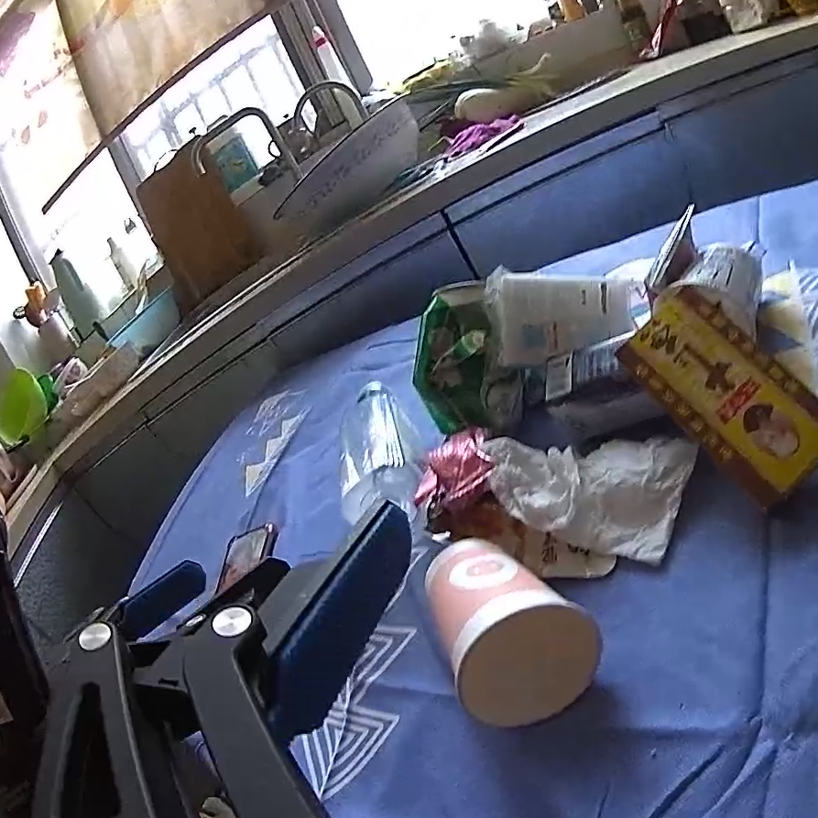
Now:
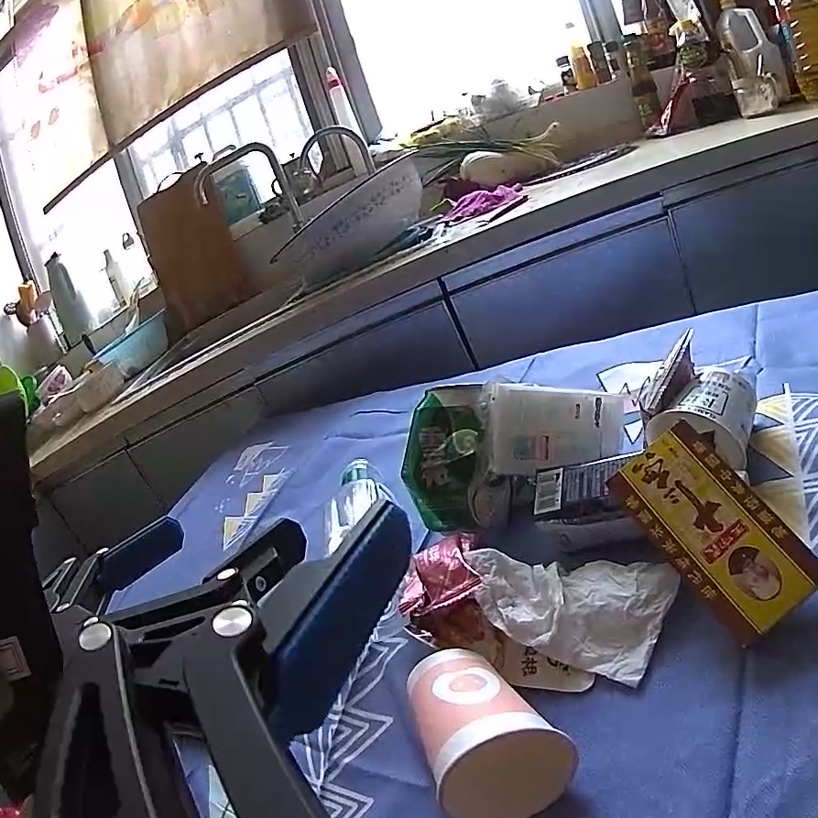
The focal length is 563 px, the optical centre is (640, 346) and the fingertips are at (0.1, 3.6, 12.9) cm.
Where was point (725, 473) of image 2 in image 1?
[733, 332]
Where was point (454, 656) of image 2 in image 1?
[471, 546]
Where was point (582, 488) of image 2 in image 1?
[592, 368]
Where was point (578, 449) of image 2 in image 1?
[586, 334]
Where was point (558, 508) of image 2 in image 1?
[569, 391]
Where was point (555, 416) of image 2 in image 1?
[561, 303]
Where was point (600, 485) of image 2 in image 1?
[609, 361]
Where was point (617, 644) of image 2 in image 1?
[637, 522]
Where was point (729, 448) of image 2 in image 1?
[737, 315]
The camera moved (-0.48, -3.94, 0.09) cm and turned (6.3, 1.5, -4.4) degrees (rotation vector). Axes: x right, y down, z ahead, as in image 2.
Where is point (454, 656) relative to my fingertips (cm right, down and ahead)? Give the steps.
In image 1: (471, 546)
Lens distortion: too large to triangulate
Depth ≈ 25.3 cm
Right of the camera ≈ -9.8 cm
Down from the camera ≈ 16.4 cm
From the fingertips = (right, down, depth) − fingertips = (-9.8, 16.4, 25.3) − (0.1, 3.6, 12.9) = (-9.9, 12.8, 12.4) cm
Would closing now pinch that exact spot? no
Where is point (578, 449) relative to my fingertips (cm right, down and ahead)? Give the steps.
In image 1: (586, 334)
Lens distortion: small
Without the rotation = (586, 334) rotated by (-6.3, -1.5, 4.4) degrees = (570, 391)
Parallax in y = 391 − 449 = -58 px
Pixels from centre = 391 − 346 = 45 px
Depth = (focal length × move down − pixels from centre × move ahead) ÷ parallax = (563 × (-3.94) − 45 × 0.09) ÷ (-58) = (-2218.22 − 4.05) ÷ (-58) = -2222.27 ÷ (-58) = 38.3 cm
Right of the camera = (x − centre x) × depth ÷ focal length = (578 − 640) × 38.3 ÷ 563 = -4.2 cm
Down from the camera = (y − centre y) × depth ÷ focal length = (449 − 346) × 38.3 ÷ 563 = 7.0 cm
From the fingertips = (right, down, depth) − fingertips = (-4.2, 7.0, 38.3) − (0.1, 3.6, 12.9) = (-4.3, 3.4, 25.4) cm
Would closing now pinch that exact spot? no
